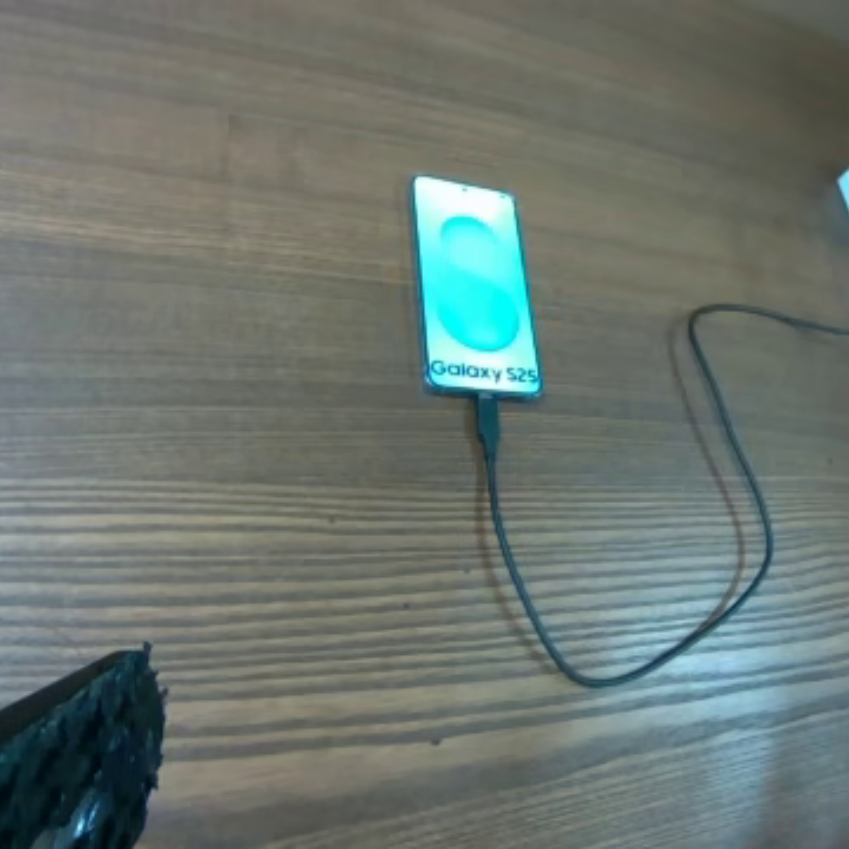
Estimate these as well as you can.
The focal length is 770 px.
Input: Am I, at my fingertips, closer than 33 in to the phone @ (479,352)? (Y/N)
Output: Y
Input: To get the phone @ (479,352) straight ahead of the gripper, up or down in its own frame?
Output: down
